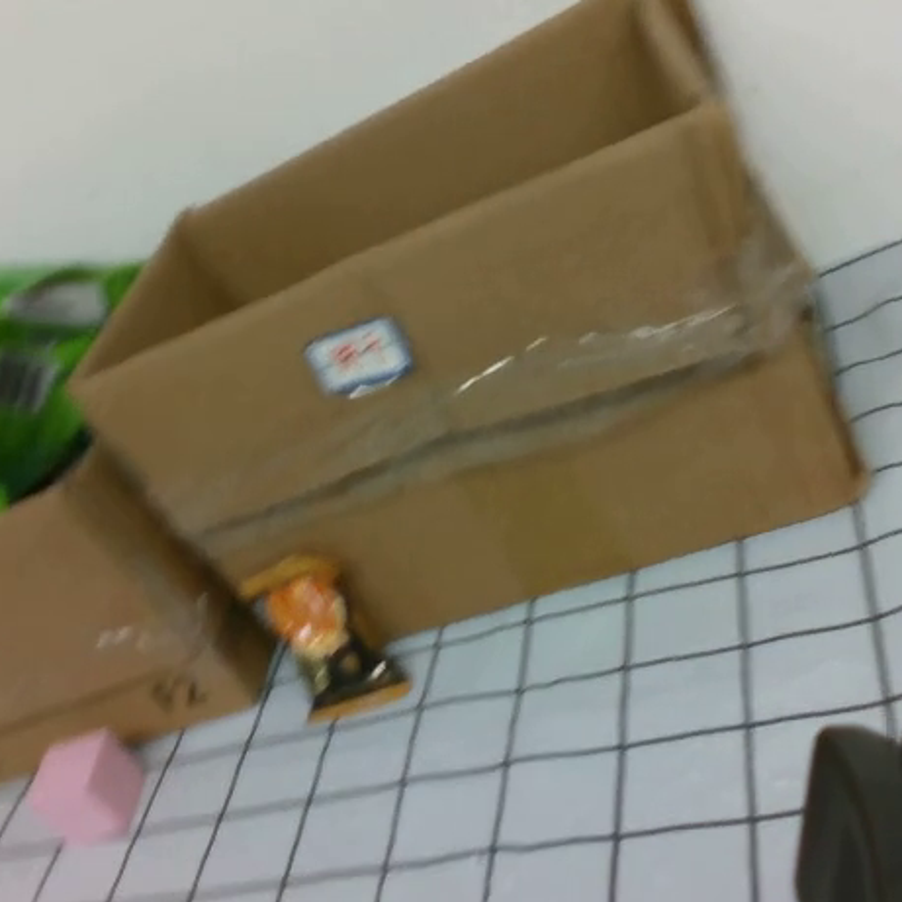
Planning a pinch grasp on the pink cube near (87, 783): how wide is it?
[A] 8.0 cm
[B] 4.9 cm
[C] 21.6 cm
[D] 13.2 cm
B
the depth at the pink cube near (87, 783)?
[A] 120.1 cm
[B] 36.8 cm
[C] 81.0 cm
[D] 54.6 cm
D
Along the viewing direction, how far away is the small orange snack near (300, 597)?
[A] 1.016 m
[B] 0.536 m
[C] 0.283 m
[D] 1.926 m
B
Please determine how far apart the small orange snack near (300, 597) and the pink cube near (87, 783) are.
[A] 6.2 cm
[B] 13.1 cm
B
